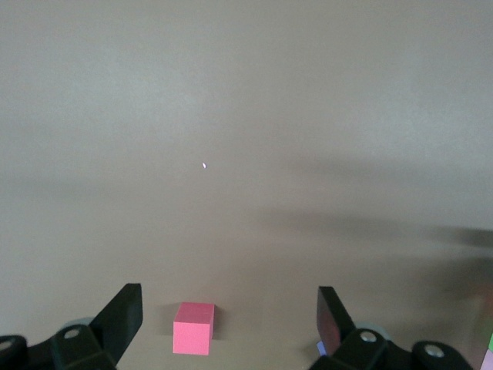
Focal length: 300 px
From the camera, how far is the crimson-red cube located at x=193, y=328? I need it in metres. No need to be exact. Format: JSON
Answer: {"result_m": 0.49}
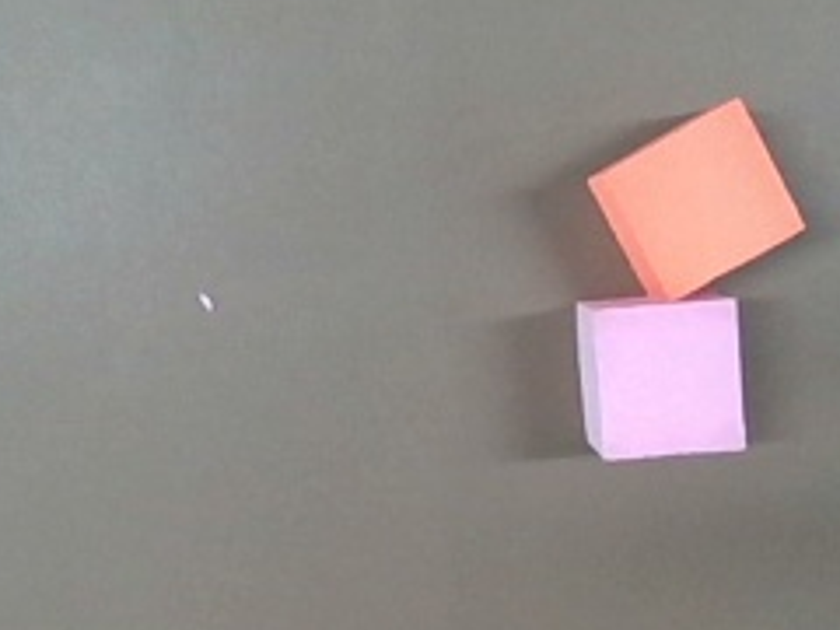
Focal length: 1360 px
From the camera, how far is the orange foam cube located at x=698, y=197? I need it in metres. No need to be exact. Format: JSON
Answer: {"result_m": 0.55}
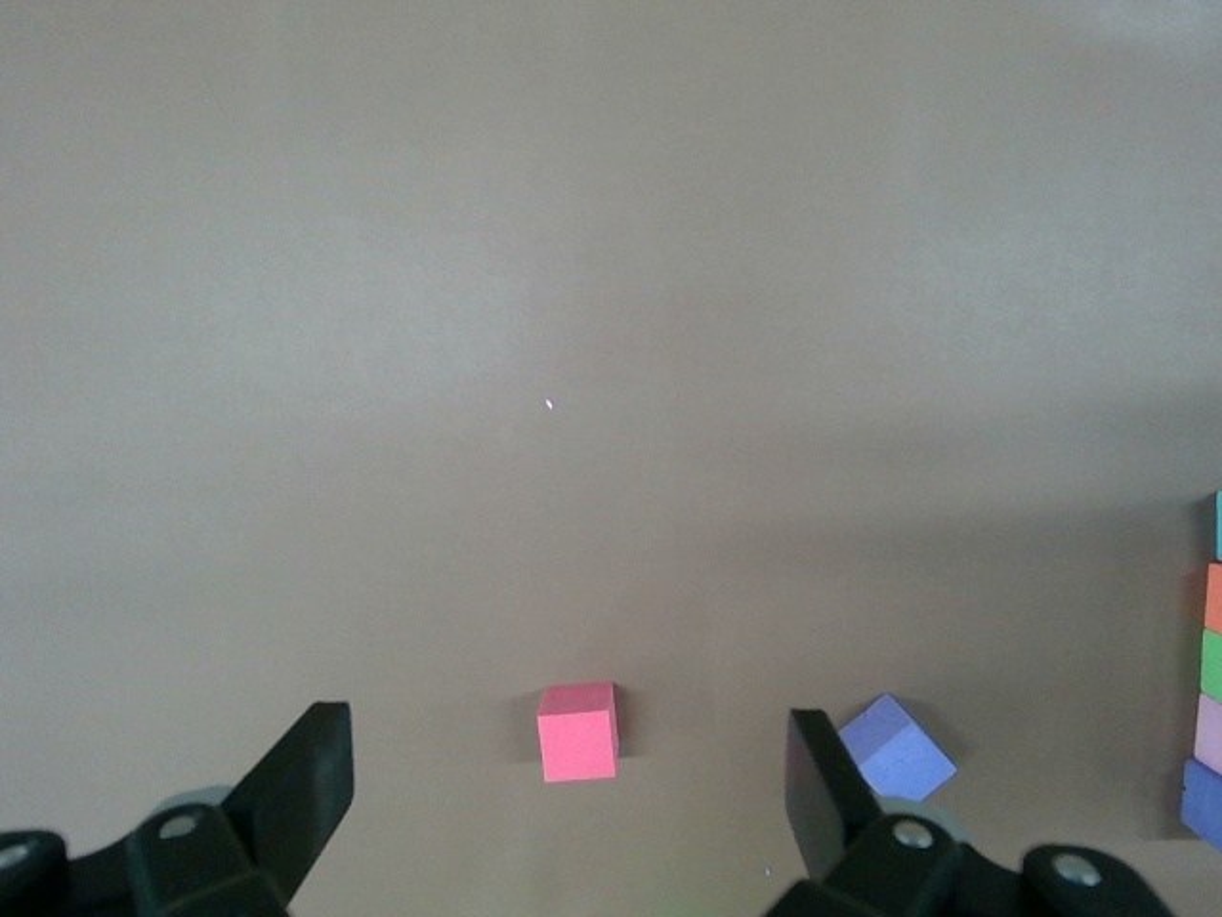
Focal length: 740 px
From the camera, how far is the red cube located at x=575, y=730? I need it in metres. No need to be exact. Format: JSON
Answer: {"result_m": 0.62}
